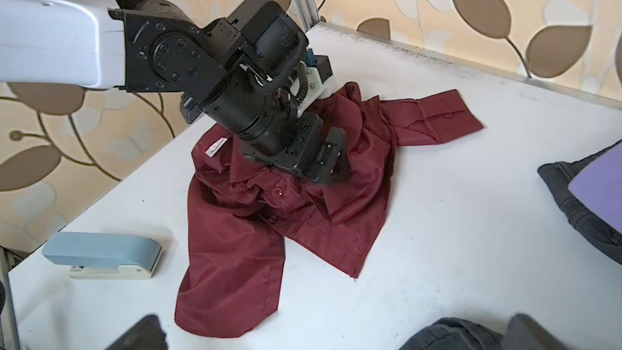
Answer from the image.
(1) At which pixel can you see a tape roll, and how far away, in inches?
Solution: tape roll not found
(2) Am I, at my fingertips, closer than 20in to the cloth at pixel (237, 259)? Return a boolean.
Solution: true
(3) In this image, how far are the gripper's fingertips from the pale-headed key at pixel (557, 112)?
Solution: not visible
